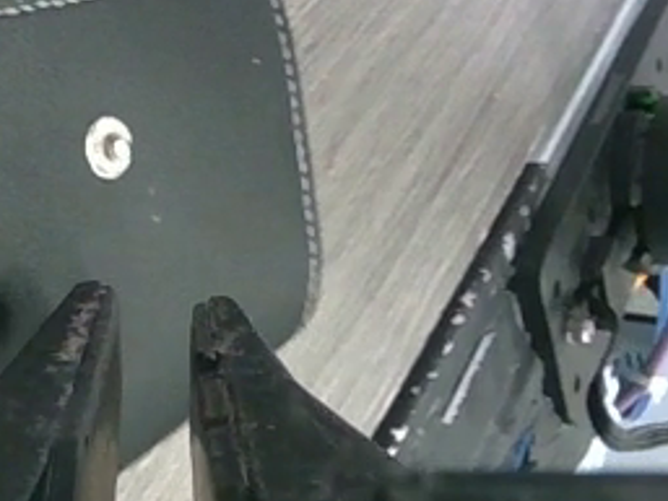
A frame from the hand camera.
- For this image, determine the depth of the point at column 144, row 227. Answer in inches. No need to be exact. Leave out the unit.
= 7
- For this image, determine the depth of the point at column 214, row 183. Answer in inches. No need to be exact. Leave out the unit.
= 7
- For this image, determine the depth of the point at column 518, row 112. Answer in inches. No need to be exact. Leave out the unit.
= 14
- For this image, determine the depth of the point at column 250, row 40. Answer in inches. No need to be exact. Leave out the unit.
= 7
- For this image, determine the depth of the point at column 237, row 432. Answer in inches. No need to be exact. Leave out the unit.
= 4
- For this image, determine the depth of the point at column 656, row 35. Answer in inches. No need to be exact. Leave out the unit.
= 18
